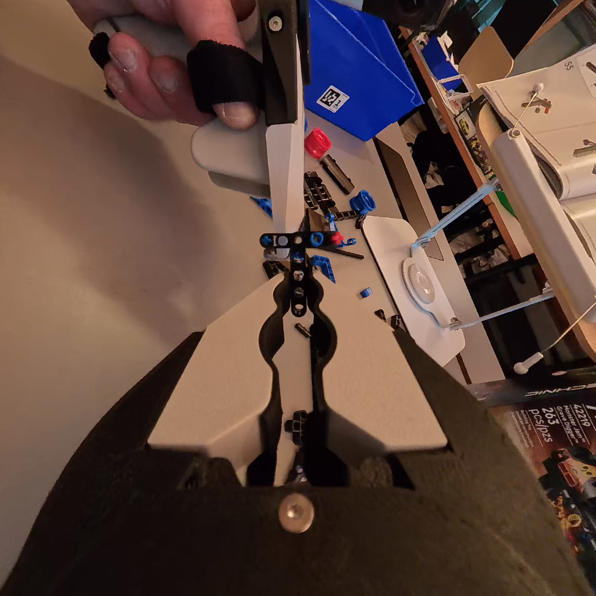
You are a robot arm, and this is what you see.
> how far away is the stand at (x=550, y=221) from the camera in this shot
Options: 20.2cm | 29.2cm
29.2cm
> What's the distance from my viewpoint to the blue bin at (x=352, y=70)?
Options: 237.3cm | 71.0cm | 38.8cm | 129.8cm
38.8cm
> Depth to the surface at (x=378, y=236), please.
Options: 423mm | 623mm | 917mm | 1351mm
423mm
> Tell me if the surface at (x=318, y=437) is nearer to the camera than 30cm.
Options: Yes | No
Yes
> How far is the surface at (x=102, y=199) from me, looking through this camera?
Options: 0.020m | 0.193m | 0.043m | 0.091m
0.193m
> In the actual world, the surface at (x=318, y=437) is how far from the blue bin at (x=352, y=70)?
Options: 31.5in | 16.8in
16.8in
